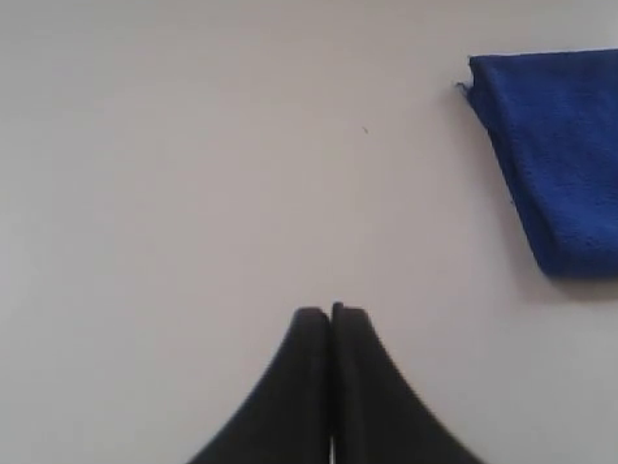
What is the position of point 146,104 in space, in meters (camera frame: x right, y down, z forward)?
(-0.104, -0.081, 0.407)

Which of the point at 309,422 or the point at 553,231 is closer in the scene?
the point at 309,422

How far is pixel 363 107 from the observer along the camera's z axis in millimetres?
416

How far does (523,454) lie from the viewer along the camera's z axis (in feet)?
1.00

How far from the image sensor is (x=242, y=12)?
1.521 feet

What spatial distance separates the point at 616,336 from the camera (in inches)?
13.36

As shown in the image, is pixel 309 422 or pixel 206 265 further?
pixel 206 265

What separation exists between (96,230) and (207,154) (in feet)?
0.26

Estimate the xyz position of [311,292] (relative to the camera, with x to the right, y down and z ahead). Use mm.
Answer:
(1, 32, 341)

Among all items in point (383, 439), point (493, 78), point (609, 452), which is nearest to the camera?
point (383, 439)

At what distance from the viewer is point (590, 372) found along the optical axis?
328 millimetres

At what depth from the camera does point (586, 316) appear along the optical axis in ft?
1.13

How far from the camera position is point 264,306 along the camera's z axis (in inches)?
13.21

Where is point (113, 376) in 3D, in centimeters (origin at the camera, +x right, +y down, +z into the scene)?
(-9.2, 6.8, 31.3)

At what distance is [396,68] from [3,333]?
290 millimetres

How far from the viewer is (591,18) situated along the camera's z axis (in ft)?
1.58

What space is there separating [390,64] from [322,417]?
0.39 meters

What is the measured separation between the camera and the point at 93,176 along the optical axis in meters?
0.37

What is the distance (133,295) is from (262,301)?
0.216ft

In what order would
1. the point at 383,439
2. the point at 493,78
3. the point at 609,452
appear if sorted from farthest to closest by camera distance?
1. the point at 493,78
2. the point at 609,452
3. the point at 383,439

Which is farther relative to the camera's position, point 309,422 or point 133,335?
point 133,335
